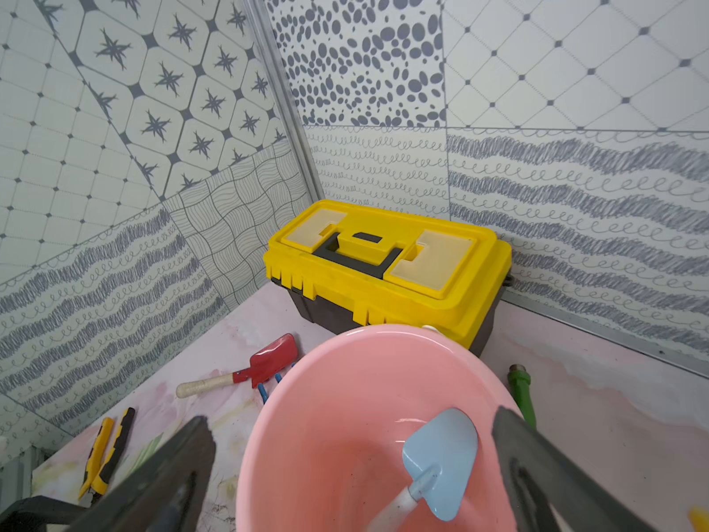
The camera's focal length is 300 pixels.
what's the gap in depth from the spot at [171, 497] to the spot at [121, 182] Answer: My estimate is 43.8 centimeters.
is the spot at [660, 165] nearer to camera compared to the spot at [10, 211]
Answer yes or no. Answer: Yes.
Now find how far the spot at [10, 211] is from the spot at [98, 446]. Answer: 36.4 centimeters
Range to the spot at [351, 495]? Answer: 35.7 centimeters.
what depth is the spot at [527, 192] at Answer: Close to 42.8 centimeters.
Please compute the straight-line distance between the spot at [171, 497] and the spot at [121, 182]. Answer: About 60.1 centimeters, straight-line.
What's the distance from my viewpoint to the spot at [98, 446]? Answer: 48.0 centimeters from the camera.
